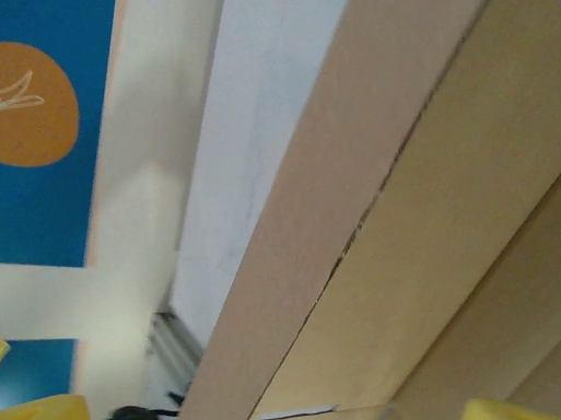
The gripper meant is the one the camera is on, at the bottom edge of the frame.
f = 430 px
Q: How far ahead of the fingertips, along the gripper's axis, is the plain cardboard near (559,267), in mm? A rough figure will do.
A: 121 mm
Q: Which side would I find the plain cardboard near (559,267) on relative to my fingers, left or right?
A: right
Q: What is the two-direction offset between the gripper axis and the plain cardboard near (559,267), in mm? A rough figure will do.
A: 142 mm to the right / 25 mm down
